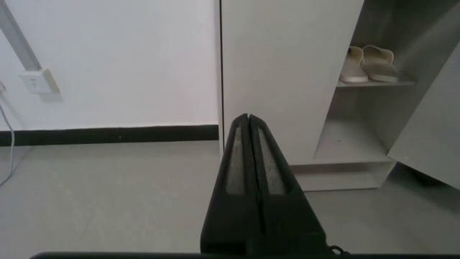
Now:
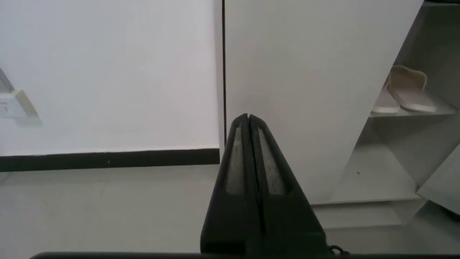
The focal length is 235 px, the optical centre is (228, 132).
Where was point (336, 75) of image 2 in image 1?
[308, 44]
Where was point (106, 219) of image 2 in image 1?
[119, 183]
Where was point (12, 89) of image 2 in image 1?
[40, 68]
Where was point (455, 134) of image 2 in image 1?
[414, 101]
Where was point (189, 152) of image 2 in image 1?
[192, 128]
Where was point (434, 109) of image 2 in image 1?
[396, 80]
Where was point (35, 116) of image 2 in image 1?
[58, 92]
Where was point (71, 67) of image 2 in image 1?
[91, 48]
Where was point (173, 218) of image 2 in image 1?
[178, 182]
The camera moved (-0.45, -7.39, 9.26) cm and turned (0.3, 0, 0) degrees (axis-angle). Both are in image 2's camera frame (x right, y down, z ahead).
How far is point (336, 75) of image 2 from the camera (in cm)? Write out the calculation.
In image 1: (308, 44)
Lens distortion: small
Without the rotation = (308, 44) rotated by (-0.3, 0, 0) degrees = (308, 45)
Disparity in y = 45 - 75 = -30 px
Pixels from centre = 45 - 132 = -87 px
Depth = (focal length * move down - pixels from centre * move ahead) / disparity = (235 * (-7.39) - (-87) * 9.26) / (-30) = (-1736.65 - (-805.62)) / (-30) = -931.03 / (-30) = 31.0 cm
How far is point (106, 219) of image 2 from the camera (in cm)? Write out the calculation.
In image 1: (119, 183)
Lens distortion: small
Without the rotation = (119, 183) rotated by (-0.3, 0, 0) degrees = (119, 184)
Disparity in y = 184 - 219 = -35 px
Pixels from centre = 184 - 132 = 52 px
Depth = (focal length * move down - pixels from centre * move ahead) / disparity = (235 * (-7.39) - 52 * 9.26) / (-35) = (-1736.65 - 481.52) / (-35) = -2218.17 / (-35) = 63.4 cm
